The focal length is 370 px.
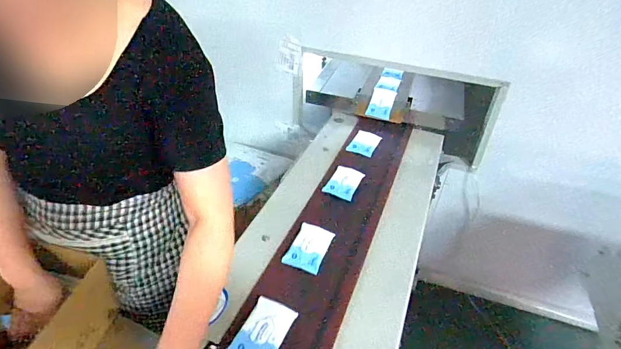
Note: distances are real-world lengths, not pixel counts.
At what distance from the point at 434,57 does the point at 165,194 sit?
3.652ft

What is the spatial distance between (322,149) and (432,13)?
0.647 meters

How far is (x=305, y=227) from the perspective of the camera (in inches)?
39.95

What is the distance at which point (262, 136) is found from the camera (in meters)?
2.008

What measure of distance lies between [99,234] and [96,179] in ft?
0.363

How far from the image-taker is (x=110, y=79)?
25.59 inches

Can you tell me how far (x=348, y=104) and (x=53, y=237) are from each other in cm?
134.9

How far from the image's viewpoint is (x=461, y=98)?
163.4 cm

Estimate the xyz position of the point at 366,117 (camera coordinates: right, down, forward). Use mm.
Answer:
(266, -274, 1757)

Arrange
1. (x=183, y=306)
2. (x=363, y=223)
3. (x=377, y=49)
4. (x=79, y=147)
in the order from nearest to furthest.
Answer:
1. (x=183, y=306)
2. (x=79, y=147)
3. (x=363, y=223)
4. (x=377, y=49)

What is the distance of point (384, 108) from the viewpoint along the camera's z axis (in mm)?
1739

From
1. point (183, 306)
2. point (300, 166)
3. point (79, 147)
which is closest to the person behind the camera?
point (183, 306)

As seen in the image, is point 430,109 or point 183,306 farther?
point 430,109

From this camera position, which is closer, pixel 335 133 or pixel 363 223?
pixel 363 223

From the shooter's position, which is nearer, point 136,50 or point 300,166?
point 136,50

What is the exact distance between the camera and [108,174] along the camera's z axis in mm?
701

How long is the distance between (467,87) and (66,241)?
1507mm

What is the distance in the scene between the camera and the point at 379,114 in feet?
5.700

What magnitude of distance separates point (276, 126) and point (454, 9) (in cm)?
102.2

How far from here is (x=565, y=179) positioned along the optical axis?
21.97 inches

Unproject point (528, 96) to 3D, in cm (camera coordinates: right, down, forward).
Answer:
(54.5, -19.5, 92.1)

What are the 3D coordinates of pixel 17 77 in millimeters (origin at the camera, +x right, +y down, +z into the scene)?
(-459, -152, 576)

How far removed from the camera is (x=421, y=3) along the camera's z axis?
1.393m
